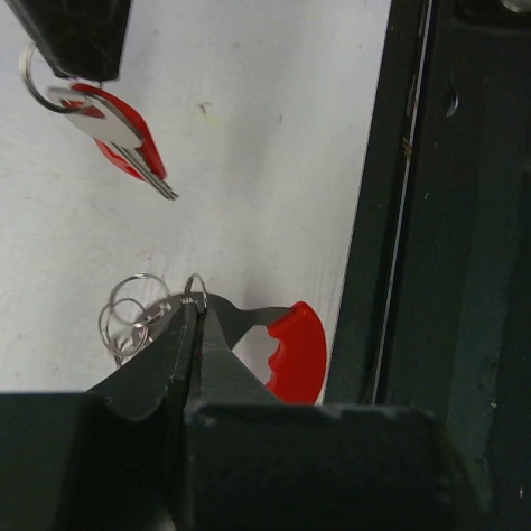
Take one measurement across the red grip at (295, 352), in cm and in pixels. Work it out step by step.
Actual size ≈ 2.3 cm
Edges: (275, 352), (326, 353)
Apparent size = √((326 - 275)² + (353 - 352)²) = 51 px
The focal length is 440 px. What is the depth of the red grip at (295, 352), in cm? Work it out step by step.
Distance = focal length · actual size / apparent size = 440 · 2.3 / 51 = 19.8 cm
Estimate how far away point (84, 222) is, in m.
0.28
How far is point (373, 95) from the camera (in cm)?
27.8
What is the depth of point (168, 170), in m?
0.28
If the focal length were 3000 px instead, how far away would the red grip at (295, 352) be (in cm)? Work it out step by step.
Distance = focal length · actual size / apparent size = 3000 · 2.3 / 51 = 135.3 cm
